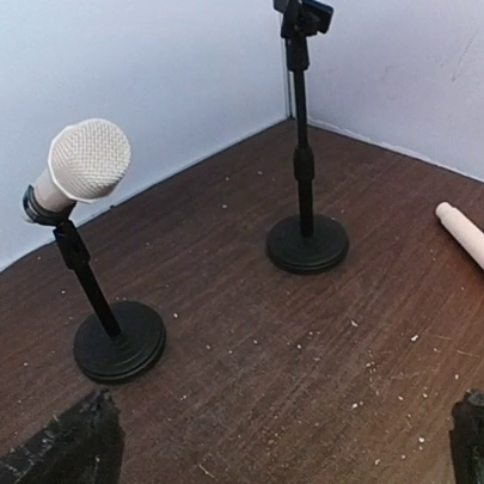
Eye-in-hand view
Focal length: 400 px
Question: How far from the camera would you say the tall stand at pixel 305,161 is? A rough figure will do.
Answer: Around 451 mm.

Question: Give the fingertip-relative position of the clip at pixel 302,11, gripper frame. A rough figure will do.
Answer: Right by 14 mm, then up by 113 mm, then forward by 317 mm.

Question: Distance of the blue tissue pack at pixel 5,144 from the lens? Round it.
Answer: I don't see any blue tissue pack in this image.

